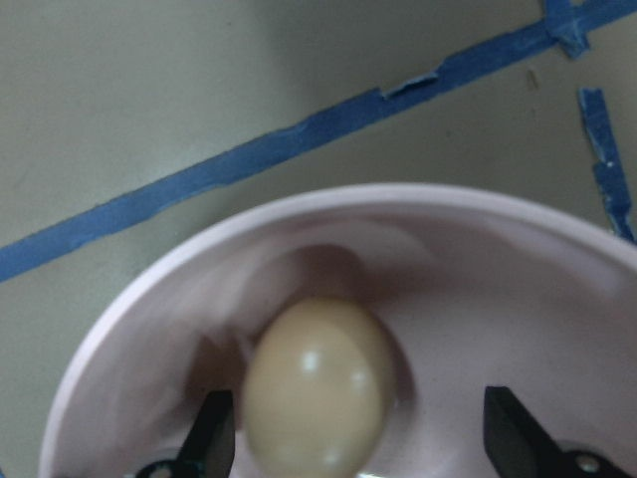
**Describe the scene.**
A smooth, beige, egg-like object sits inside a pale pink round container on a greyish surface. Strips of blue tape are stuck to the surface around it. Two dark gripper fingers reach in from the bottom of the view.

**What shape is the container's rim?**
Rounded, a curved arc

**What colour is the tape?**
Blue

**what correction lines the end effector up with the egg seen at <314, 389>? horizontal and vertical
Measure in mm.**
left 15 mm, up 13 mm

